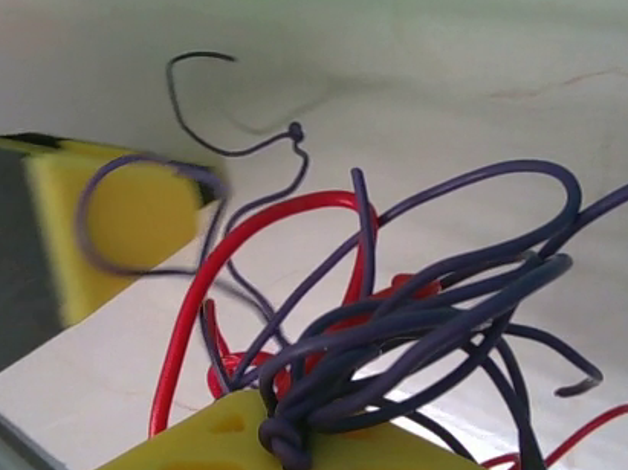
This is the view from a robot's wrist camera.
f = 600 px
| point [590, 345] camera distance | 0.17 metres. |
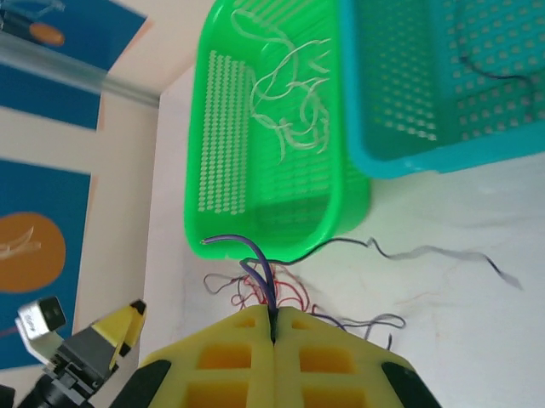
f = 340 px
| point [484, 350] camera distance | 0.26 metres. |
